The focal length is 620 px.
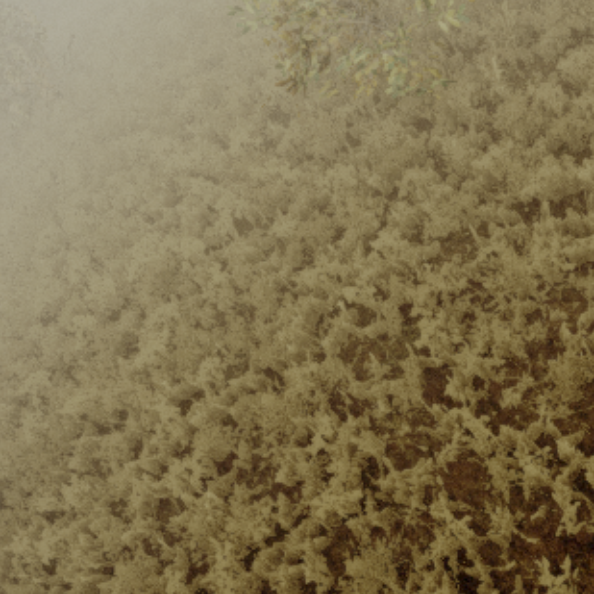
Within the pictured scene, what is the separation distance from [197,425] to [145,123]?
23.0 feet

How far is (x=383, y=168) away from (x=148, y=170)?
4849mm

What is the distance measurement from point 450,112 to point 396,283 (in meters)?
2.77

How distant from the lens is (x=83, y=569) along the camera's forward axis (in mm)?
7764

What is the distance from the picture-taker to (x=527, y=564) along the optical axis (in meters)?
5.67

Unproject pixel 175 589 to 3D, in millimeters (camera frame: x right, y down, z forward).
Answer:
(-1254, 2853, 6679)

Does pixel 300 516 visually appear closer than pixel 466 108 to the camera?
Yes

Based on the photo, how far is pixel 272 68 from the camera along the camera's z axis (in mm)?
10487

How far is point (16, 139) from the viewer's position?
54.2 feet

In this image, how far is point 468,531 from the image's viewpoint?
219 inches

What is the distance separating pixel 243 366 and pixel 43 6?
19.6m

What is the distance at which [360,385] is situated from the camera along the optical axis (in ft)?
23.4

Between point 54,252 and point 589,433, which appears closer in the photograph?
point 589,433

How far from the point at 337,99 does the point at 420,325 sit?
15.5 ft

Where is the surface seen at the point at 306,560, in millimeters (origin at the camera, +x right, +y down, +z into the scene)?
(52, 2410, 6345)

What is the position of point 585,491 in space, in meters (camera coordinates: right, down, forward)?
(2.37, 1.54, 5.69)

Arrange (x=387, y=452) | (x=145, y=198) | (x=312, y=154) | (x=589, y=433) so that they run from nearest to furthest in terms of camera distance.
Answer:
(x=589, y=433) → (x=387, y=452) → (x=312, y=154) → (x=145, y=198)

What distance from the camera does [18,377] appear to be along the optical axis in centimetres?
979

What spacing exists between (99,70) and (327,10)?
1108cm

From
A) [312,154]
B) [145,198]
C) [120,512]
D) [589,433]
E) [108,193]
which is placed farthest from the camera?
[108,193]

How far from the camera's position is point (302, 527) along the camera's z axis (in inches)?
259

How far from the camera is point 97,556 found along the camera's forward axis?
302 inches

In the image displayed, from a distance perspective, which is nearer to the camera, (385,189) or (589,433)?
(589,433)
